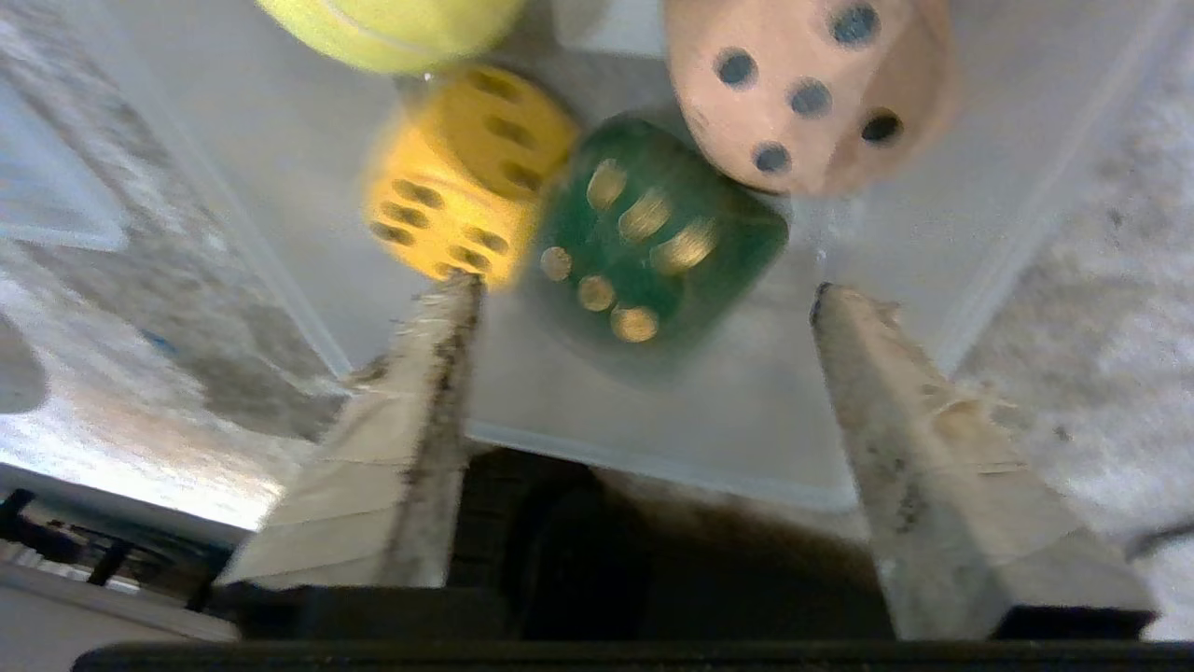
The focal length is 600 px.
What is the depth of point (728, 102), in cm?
11.9
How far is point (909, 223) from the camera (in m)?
0.190
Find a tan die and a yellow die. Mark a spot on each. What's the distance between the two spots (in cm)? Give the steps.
Tan die: at (806, 90), depth: about 11.3 cm
Yellow die: at (466, 174), depth: about 15.0 cm
Offset across the image: about 7.3 cm
Depth offset = 15.0 - 11.3 = 3.7 cm
Distance = sqrt(offset across the image^2 + depth offset^2) = sqrt(7.3^2 + 3.7^2) = 8.2 cm
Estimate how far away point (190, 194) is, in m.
0.282
